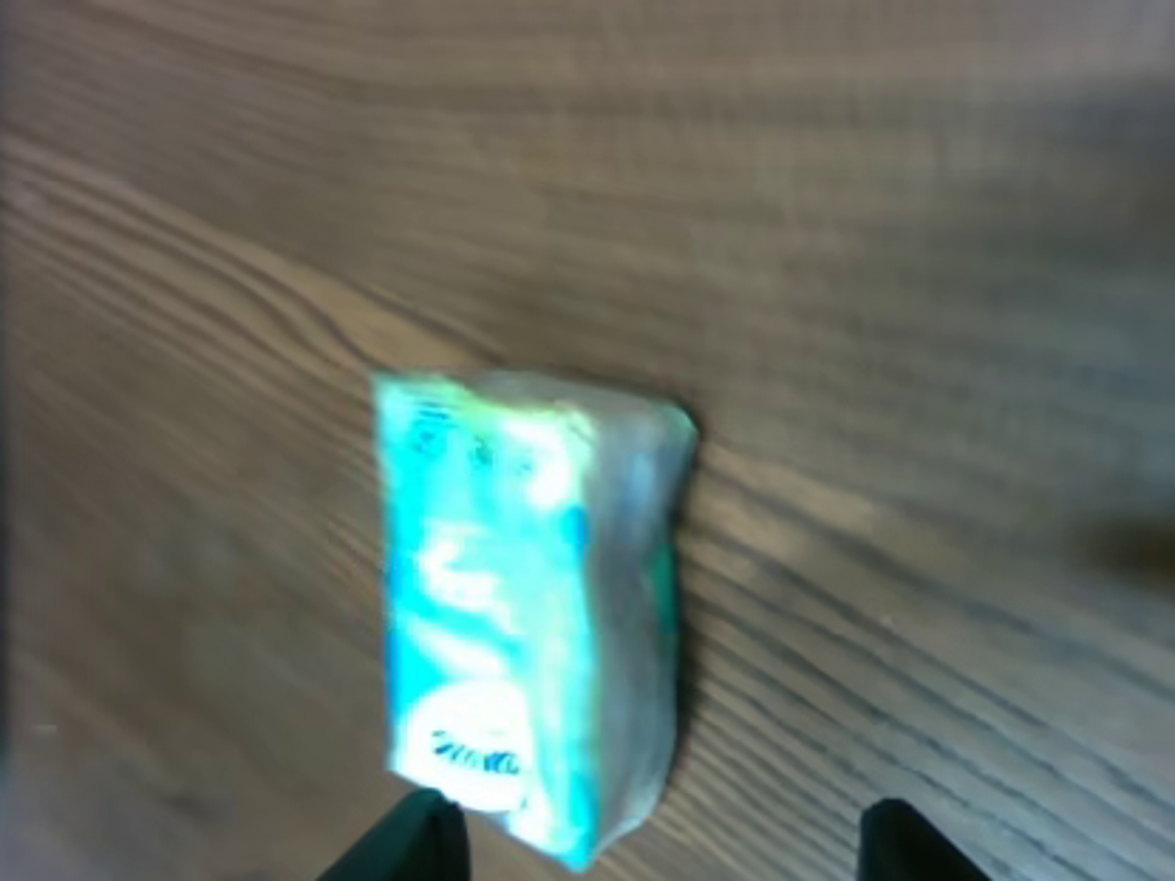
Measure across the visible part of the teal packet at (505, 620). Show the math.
True span ≈ 5.0 cm
Opposite edges: (389, 620), (675, 620)
Span in the image = 675 − 389 = 286 px
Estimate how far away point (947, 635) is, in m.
0.134
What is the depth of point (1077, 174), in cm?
11.5
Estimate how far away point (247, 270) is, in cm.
21.1
